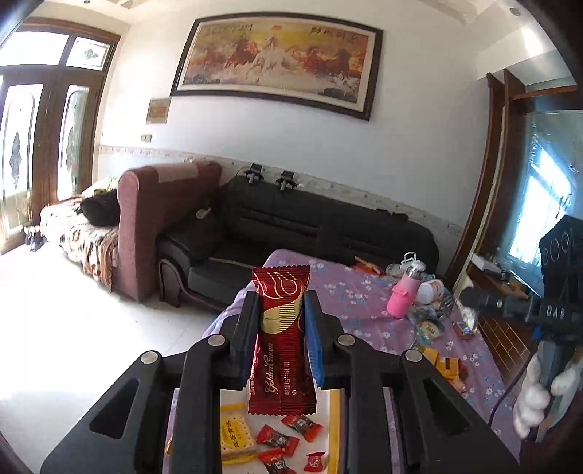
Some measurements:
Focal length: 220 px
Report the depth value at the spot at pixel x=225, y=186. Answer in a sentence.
The spot at pixel x=225, y=186 lies at roughly 5.8 feet from the camera.
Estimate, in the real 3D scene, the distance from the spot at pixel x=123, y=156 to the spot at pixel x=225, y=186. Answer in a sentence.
The distance separating the spot at pixel x=123, y=156 and the spot at pixel x=225, y=186 is roughly 5.1 feet.
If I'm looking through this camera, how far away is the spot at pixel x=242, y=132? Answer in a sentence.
The spot at pixel x=242, y=132 is at a depth of 5.9 feet.
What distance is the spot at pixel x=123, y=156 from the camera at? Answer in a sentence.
In this image, the depth of the spot at pixel x=123, y=156 is roughly 6.8 feet.
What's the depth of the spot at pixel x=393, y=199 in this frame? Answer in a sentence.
From the lens, the spot at pixel x=393, y=199 is about 5.6 feet away.
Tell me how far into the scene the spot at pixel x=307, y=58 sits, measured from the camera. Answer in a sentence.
The spot at pixel x=307, y=58 lies at roughly 4.8 feet from the camera.
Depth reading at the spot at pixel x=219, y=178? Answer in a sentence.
From where the picture was taken, the spot at pixel x=219, y=178 is about 6.2 feet away.
